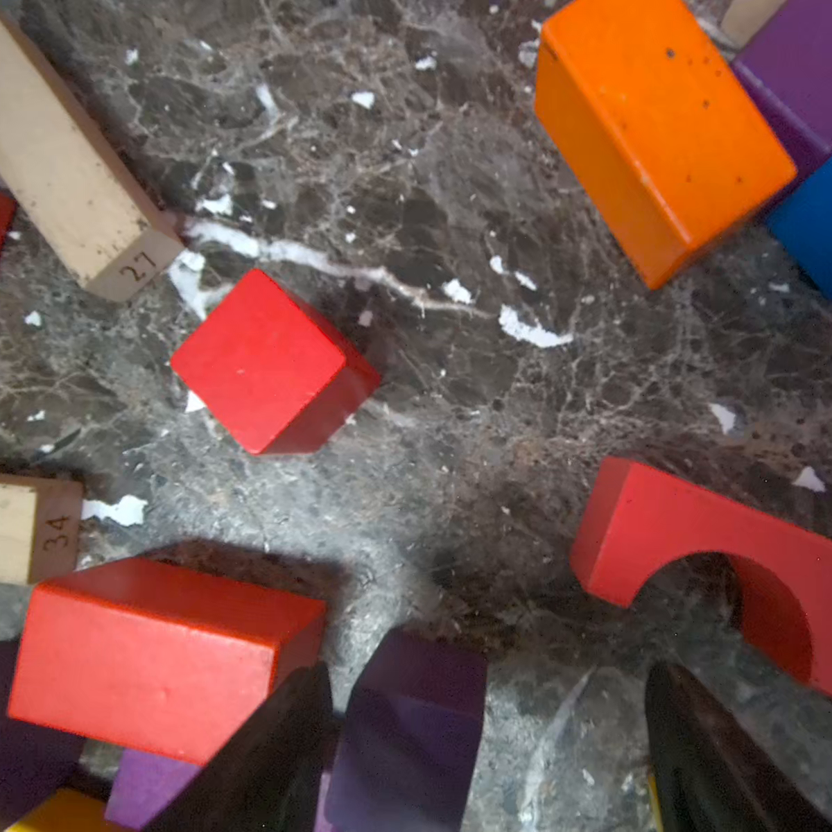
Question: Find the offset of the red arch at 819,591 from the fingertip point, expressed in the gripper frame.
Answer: 72 mm to the right, 14 mm up, 13 mm forward

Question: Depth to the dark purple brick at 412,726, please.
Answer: 103 mm

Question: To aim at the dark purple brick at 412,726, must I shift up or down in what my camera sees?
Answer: Down

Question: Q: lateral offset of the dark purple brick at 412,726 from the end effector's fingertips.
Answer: 16 mm to the left

